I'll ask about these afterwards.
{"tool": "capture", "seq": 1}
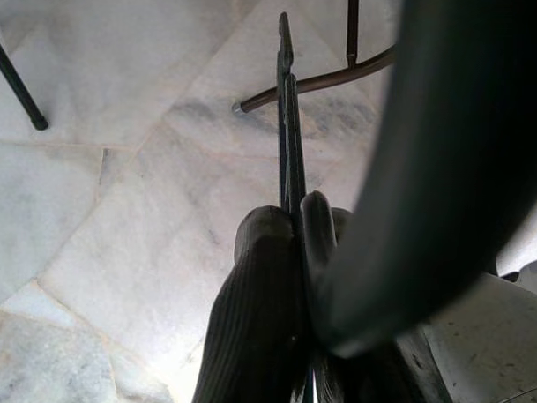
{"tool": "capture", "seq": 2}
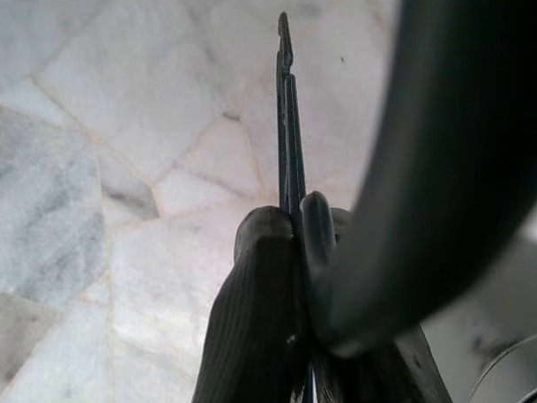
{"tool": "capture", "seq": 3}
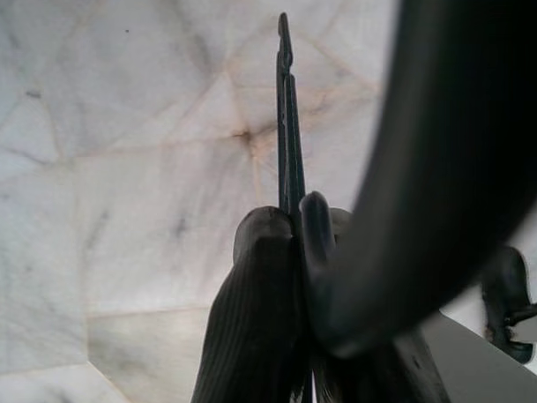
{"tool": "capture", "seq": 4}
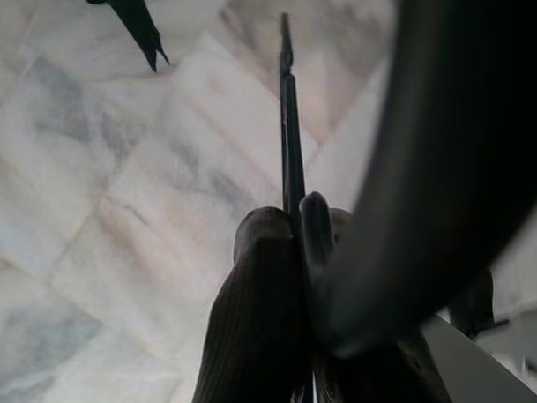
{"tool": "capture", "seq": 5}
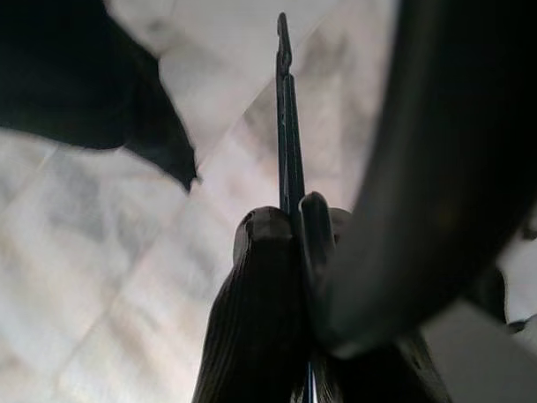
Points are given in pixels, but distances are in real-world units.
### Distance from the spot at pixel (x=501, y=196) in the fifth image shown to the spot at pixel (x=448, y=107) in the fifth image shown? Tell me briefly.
roughly 2.5 cm

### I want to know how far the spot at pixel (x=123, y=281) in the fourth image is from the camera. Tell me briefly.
66.9 cm.

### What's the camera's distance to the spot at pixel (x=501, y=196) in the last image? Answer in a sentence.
It's roughly 7.1 cm from the lens.

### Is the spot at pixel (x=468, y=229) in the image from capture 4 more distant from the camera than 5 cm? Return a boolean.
True

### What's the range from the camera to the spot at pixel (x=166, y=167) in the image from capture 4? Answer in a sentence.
Its depth is about 67.7 cm.

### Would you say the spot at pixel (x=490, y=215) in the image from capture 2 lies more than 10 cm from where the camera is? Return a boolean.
False

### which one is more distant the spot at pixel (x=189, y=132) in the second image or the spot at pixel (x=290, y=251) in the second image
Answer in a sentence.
The spot at pixel (x=189, y=132) in the second image is further.

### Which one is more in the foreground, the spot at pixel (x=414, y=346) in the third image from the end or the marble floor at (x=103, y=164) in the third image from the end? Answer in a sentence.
The nearer one is the spot at pixel (x=414, y=346) in the third image from the end.

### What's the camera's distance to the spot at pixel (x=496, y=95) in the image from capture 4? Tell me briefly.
Roughly 9.0 cm from the viewpoint.

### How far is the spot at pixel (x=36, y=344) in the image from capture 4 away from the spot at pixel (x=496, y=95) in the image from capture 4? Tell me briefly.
80.8 cm or so.

